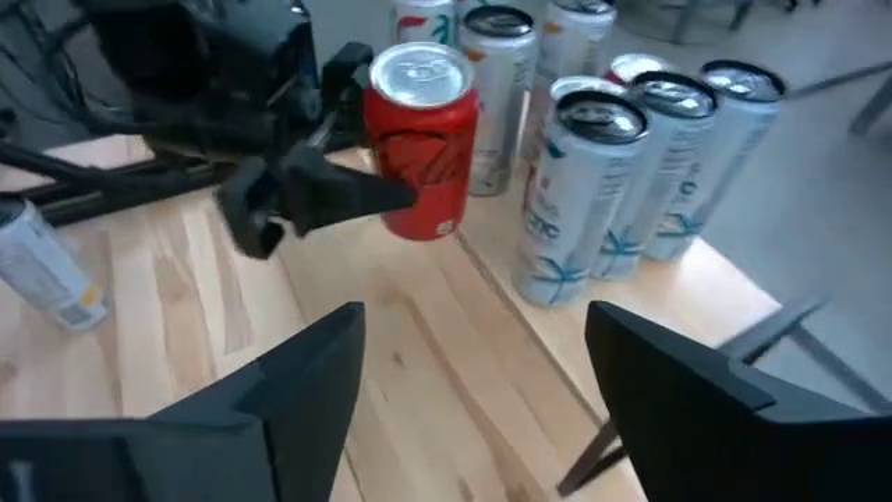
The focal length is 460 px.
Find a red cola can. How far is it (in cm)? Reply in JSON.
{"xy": [420, 103], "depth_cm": 23.4}
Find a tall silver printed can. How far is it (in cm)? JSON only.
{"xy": [676, 99], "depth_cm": 26.8}
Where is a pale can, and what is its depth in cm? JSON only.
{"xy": [42, 272], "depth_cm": 42.0}
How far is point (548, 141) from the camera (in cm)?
26.2
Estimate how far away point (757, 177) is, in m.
2.04
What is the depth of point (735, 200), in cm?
193.7
